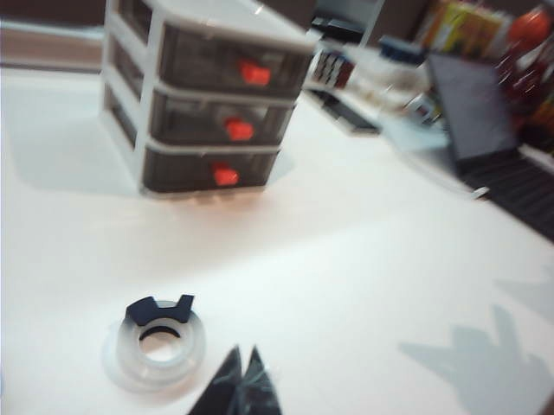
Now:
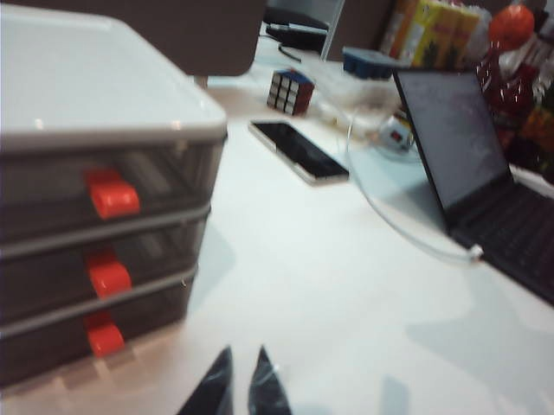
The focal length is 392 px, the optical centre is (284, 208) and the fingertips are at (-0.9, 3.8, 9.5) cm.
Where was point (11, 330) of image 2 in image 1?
[180, 150]
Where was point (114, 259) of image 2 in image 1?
[241, 121]
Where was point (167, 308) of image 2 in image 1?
[256, 175]
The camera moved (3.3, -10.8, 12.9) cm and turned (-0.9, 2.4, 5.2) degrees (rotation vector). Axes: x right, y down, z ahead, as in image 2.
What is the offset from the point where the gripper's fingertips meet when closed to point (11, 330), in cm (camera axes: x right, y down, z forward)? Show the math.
In image 1: (180, 150)
Lens distortion: small
Corrected for the turn = (180, 150) rotated by (0.9, -2.4, -5.2) degrees = (157, 154)
Disparity in y = 154 − 330 = -176 px
Pixels from centre = 154 − 208 = -54 px
Depth = (focal length × move down − pixels from centre × move ahead) ÷ disparity = (392 × (-10.8) − (-54) × 12.9) ÷ (-176) = (-4233.6 − (-696.6)) ÷ (-176) = -3537 ÷ (-176) = 20.1 cm
Right of the camera = (x − centre x) × depth ÷ focal length = (11 − 284) × 20.1 ÷ 392 = -14.0 cm
Down from the camera = (y − centre y) × depth ÷ focal length = (330 − 208) × 20.1 ÷ 392 = 6.3 cm
From the fingertips = (right, down, depth) − fingertips = (-14.0, 6.3, 20.1) − (-0.9, 3.8, 9.5) = (-13.1, 2.5, 10.6) cm
Between the fingers? no
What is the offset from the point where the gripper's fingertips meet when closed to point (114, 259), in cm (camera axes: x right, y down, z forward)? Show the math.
In image 1: (241, 121)
Lens distortion: small
Corrected for the turn = (241, 121) rotated by (0.9, -2.4, -5.2) degrees = (216, 119)
Disparity in y = 119 − 259 = -140 px
Pixels from centre = 119 − 208 = -89 px
Depth = (focal length × move down − pixels from centre × move ahead) ÷ disparity = (392 × (-10.8) − (-89) × 12.9) ÷ (-140) = (-4233.6 − (-1148.1)) ÷ (-140) = -3085.5 ÷ (-140) = 22.0 cm
Right of the camera = (x − centre x) × depth ÷ focal length = (114 − 284) × 22.0 ÷ 392 = -9.5 cm
Down from the camera = (y − centre y) × depth ÷ focal length = (259 − 208) × 22.0 ÷ 392 = 2.9 cm
From the fingertips = (right, down, depth) − fingertips = (-9.5, 2.9, 22.0) − (-0.9, 3.8, 9.5) = (-8.6, -0.9, 12.5) cm
Between the fingers? no
